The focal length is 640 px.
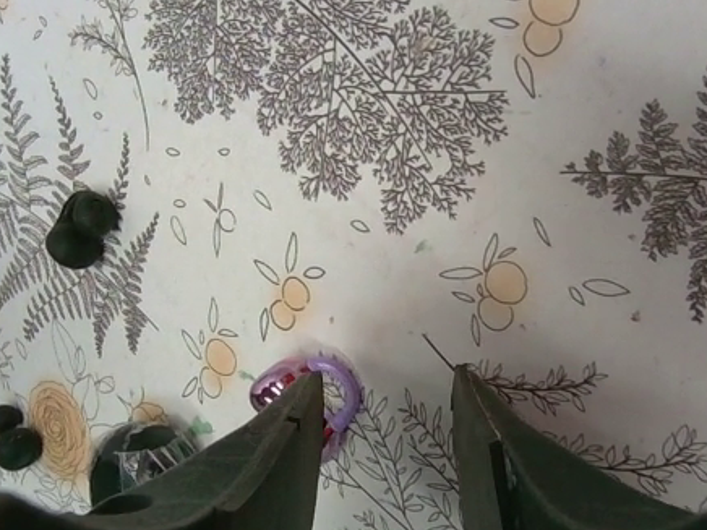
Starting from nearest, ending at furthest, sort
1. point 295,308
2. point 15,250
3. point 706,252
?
point 706,252 → point 295,308 → point 15,250

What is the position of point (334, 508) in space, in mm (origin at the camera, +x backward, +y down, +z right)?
(-176, 68, -5)

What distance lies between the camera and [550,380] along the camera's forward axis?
13.8 centimetres

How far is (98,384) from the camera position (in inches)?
9.12

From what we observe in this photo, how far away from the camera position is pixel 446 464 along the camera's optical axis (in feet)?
0.508

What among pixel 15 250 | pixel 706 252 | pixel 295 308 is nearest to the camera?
pixel 706 252

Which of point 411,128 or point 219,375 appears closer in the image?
point 411,128

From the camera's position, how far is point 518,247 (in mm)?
140

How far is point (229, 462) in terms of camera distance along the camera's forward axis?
90 mm

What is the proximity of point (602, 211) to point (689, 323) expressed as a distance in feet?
0.093

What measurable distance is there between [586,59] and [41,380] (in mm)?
226

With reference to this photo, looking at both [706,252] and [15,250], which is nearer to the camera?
[706,252]

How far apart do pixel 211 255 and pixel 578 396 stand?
11.3 cm

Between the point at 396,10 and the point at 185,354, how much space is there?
12.0cm

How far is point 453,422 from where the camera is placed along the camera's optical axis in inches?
5.78

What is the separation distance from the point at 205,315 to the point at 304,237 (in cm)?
4.6

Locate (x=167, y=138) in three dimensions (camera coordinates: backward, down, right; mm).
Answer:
(-200, -38, -56)

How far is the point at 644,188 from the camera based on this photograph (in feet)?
0.409

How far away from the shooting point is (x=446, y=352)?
0.152 m

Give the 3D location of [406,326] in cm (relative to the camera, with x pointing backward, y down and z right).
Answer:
(-15.8, 1.5, 1.3)

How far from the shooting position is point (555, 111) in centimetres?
13.4

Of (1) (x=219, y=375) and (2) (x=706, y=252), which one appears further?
(1) (x=219, y=375)

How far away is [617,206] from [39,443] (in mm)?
235
